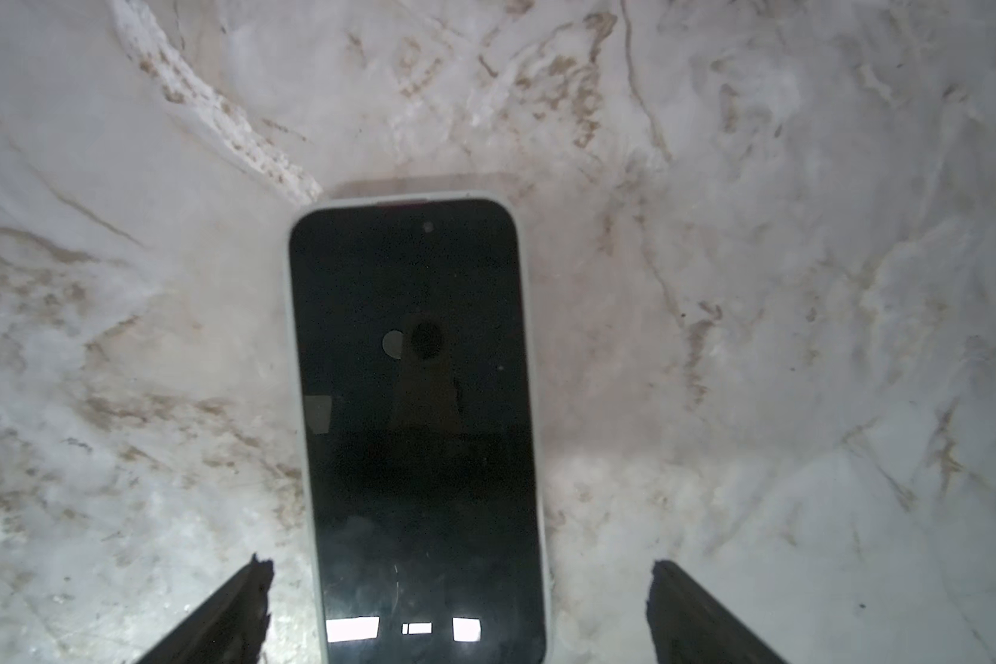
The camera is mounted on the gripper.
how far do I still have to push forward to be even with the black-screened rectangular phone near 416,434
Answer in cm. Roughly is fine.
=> Something like 4 cm.
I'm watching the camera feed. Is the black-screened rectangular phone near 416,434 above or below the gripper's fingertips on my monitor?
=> The black-screened rectangular phone near 416,434 appears above the gripper's fingertips in the photo.
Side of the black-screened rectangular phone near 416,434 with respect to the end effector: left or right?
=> Left!
